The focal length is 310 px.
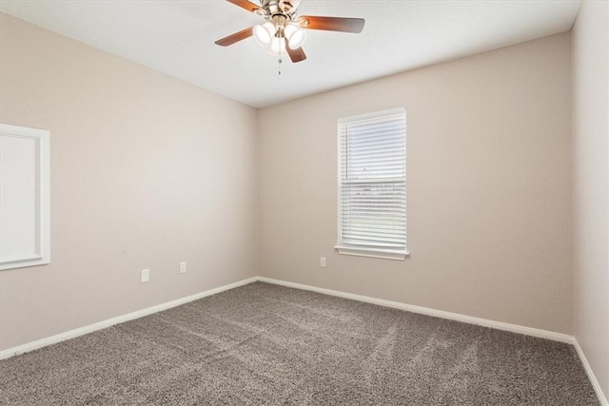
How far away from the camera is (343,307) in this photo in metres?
3.40

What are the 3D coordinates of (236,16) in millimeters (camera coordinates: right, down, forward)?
(-513, -1407, 2318)

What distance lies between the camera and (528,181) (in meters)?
2.65

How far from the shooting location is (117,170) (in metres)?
2.98

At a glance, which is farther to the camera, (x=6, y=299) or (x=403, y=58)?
(x=403, y=58)

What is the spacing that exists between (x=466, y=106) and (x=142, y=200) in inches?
133

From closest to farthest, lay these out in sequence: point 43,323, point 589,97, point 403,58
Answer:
point 589,97 < point 43,323 < point 403,58

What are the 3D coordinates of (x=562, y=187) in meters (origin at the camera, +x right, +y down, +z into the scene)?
(2.11, -0.12, 2.51)

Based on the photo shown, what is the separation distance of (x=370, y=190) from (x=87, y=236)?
2.91m

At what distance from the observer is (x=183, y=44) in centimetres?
273

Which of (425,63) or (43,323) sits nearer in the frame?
(43,323)

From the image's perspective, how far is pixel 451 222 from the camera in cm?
304

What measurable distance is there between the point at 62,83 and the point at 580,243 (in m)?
4.31

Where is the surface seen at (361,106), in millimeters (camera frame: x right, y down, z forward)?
(669, -1135, 3629)

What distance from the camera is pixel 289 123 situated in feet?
14.0

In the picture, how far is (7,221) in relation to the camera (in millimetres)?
2324

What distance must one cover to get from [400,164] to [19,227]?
348 centimetres

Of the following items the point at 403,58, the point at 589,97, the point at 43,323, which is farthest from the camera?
the point at 403,58

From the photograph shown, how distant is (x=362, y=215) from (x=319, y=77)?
1.67 m

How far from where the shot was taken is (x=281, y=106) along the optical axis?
14.3ft

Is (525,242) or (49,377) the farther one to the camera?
(525,242)

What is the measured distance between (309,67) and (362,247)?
2094 millimetres

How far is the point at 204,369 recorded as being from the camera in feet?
7.07
